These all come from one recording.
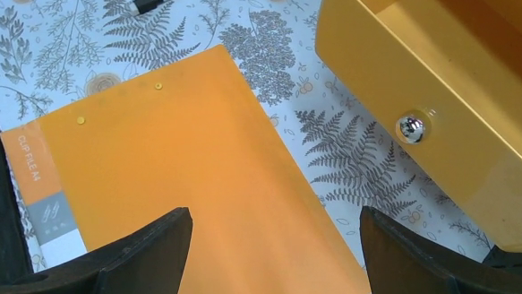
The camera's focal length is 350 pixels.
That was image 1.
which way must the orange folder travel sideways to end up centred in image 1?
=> right
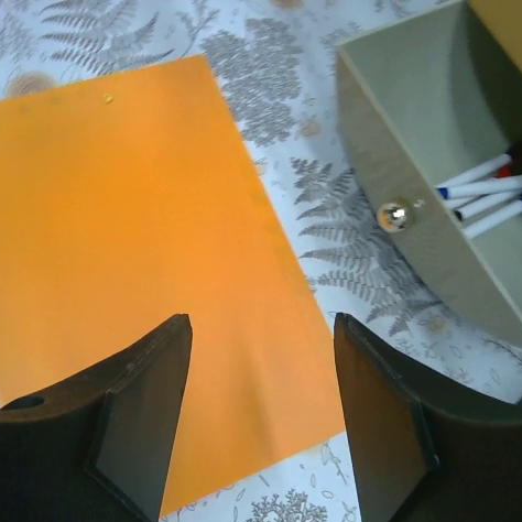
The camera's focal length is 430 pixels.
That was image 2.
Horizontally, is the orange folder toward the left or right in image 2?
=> left
